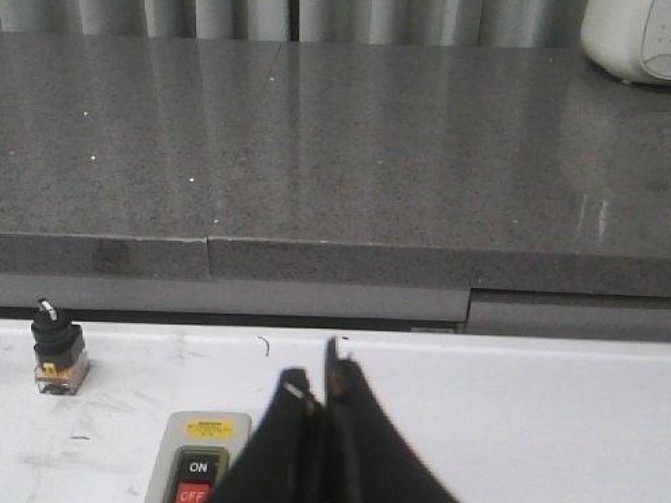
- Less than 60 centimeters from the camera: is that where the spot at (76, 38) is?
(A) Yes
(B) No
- (B) No
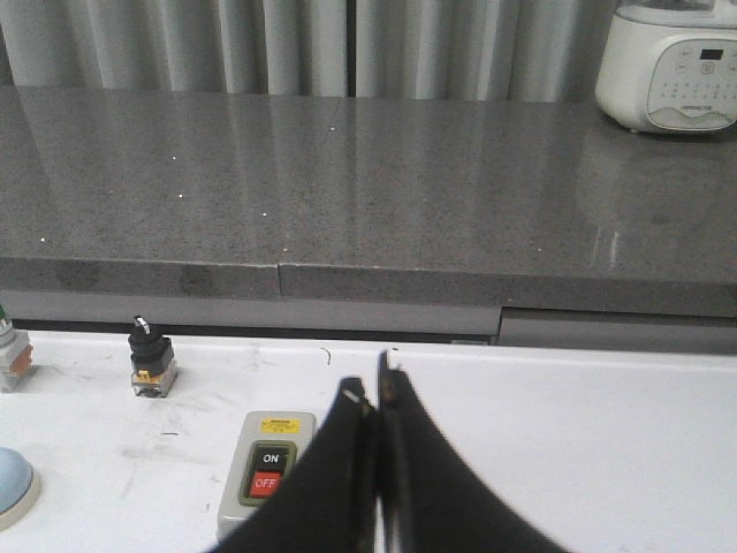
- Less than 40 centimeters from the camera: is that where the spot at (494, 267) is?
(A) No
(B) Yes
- (A) No
